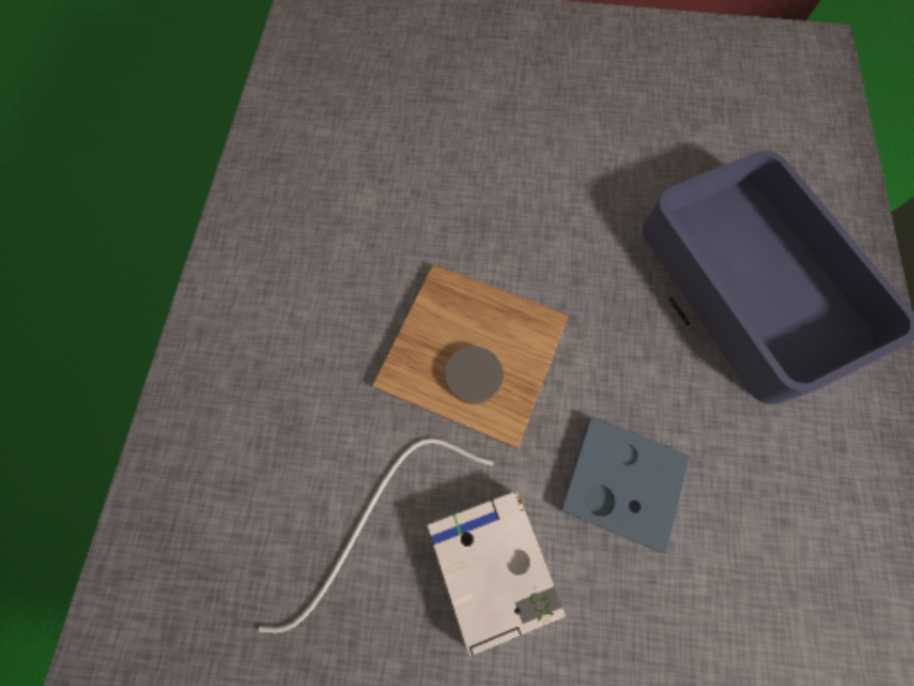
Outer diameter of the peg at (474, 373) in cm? 5
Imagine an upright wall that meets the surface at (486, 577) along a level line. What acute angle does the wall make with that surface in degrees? 90
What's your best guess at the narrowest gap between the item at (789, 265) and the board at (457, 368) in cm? 12
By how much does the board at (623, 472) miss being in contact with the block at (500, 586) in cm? 3
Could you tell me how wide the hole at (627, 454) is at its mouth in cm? 2
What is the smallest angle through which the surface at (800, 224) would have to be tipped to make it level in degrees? 88
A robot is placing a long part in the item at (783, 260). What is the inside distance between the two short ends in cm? 21
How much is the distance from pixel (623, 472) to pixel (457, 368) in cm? 17
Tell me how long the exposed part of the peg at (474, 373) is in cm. 1
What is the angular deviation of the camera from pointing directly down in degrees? 20
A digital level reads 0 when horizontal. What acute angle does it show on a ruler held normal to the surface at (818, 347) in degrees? 90
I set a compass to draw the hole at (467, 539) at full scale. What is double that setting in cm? 1
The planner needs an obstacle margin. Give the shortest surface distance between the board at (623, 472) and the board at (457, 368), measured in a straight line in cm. 5
